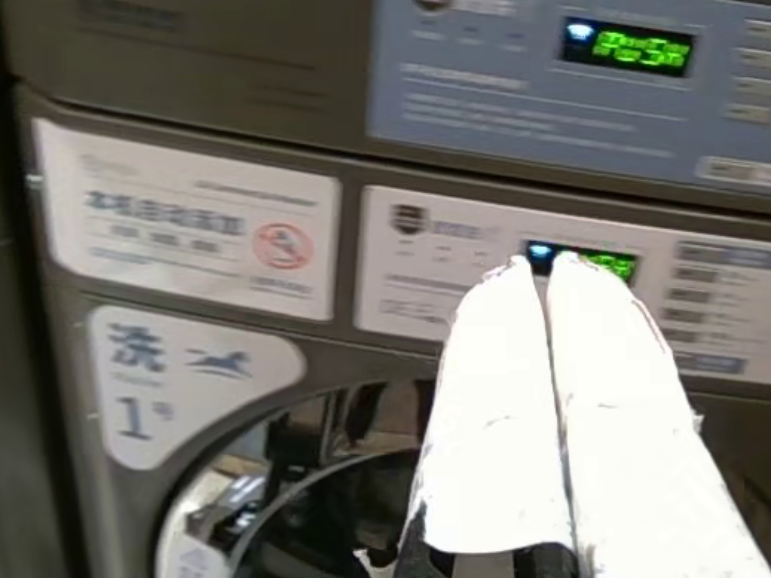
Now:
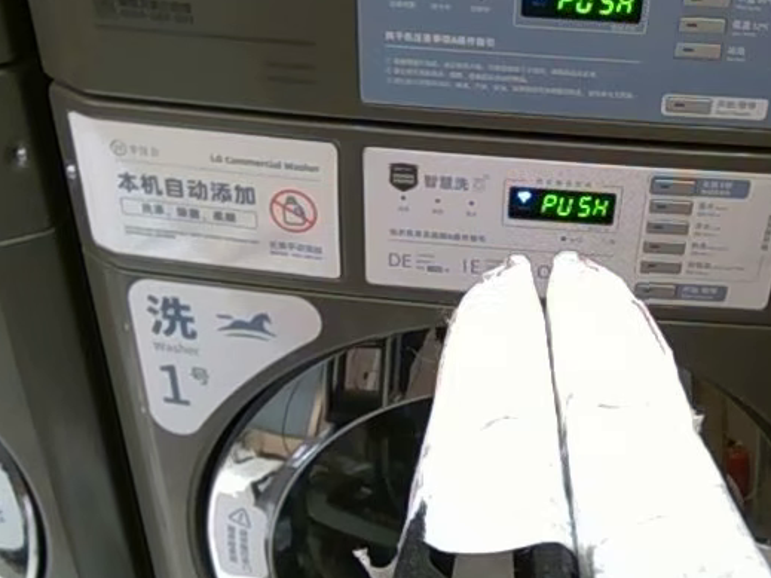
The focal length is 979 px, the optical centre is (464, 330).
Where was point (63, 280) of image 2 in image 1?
[15, 297]
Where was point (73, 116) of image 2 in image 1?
[41, 123]
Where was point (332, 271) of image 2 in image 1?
[319, 312]
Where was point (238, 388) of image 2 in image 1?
[205, 427]
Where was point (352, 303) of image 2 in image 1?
[338, 348]
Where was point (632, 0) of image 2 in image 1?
[682, 53]
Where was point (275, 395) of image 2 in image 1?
[244, 437]
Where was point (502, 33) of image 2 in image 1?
[534, 76]
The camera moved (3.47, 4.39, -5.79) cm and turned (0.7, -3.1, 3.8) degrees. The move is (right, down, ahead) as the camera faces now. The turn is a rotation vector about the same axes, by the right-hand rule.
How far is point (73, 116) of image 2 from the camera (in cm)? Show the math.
Same point in image 1: (41, 123)
Lens distortion: small
Corrected for the turn = (41, 123) rotated by (-0.7, 3.1, -3.8) degrees = (91, 166)
Disparity in y = 166 - 116 = 50 px
Pixels from centre = 166 - 330 = -164 px
Depth = (focal length * move down - pixels from centre * move ahead) / disparity = (979 * 4.39 - (-164) * (-5.79)) / 50 = (4297.81 - 949.56) / 50 = 3348.25 / 50 = 67.0 cm
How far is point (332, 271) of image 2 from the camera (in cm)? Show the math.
Same point in image 1: (319, 312)
Lens distortion: small
Corrected for the turn = (319, 312) rotated by (-0.7, 3.1, -3.8) degrees = (372, 332)
Disparity in y = 332 - 271 = 61 px
Pixels from centre = 332 - 330 = 2 px
Depth = (focal length * move down - pixels from centre * move ahead) / disparity = (979 * 4.39 - 2 * (-5.79)) / 61 = (4297.81 - (-11.58)) / 61 = 4309.39 / 61 = 70.6 cm
